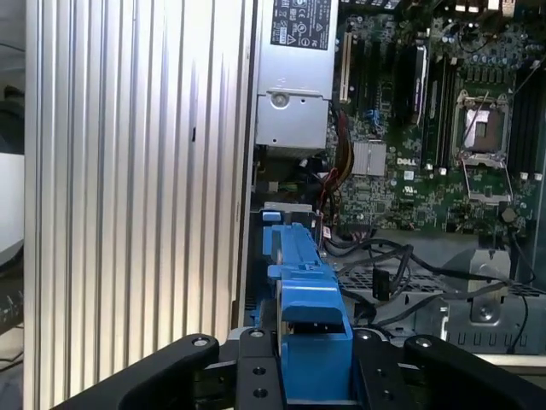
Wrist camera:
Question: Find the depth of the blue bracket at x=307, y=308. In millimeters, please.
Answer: 108 millimeters.

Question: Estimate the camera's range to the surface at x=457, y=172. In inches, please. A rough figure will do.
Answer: 18 inches.

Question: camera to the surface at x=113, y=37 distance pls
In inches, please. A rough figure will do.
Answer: 18 inches.

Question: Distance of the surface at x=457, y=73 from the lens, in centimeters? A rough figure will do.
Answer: 46 centimeters.

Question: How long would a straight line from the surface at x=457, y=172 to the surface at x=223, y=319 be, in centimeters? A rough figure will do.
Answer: 39 centimeters.

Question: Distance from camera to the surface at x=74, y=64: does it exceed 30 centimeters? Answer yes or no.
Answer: Yes.

